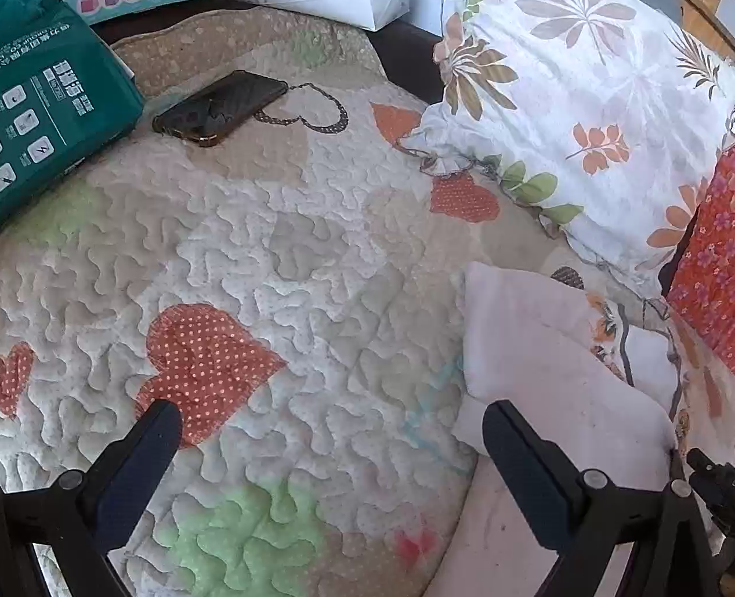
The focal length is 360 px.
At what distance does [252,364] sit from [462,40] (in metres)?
0.457

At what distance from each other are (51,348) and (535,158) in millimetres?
487

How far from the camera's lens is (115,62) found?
8.40 inches

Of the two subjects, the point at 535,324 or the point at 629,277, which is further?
the point at 629,277

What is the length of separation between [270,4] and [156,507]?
0.591 metres

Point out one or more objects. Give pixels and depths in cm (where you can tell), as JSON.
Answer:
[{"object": "cardigan", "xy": [558, 373]}, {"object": "phone", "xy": [220, 106], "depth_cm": 30.9}, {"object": "floral pillow", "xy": [580, 112], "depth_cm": 32.9}, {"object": "quilt", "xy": [233, 257], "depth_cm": 23.5}, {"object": "green package", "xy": [18, 106]}]

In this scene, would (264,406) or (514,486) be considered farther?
(264,406)

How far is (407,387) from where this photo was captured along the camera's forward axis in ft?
0.768

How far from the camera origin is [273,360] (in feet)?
0.675

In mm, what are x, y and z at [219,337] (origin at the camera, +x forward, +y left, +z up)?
(202, 89, -24)

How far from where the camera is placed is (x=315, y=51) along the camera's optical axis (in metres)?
0.446

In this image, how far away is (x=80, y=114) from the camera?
19.6 centimetres

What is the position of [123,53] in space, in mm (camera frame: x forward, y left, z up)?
(242, 247, 261)

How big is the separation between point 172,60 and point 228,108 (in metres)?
0.104

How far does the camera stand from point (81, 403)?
0.480 feet

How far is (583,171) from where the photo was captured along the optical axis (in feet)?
1.129

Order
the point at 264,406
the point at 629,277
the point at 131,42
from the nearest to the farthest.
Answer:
the point at 264,406
the point at 131,42
the point at 629,277

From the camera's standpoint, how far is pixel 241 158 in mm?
285
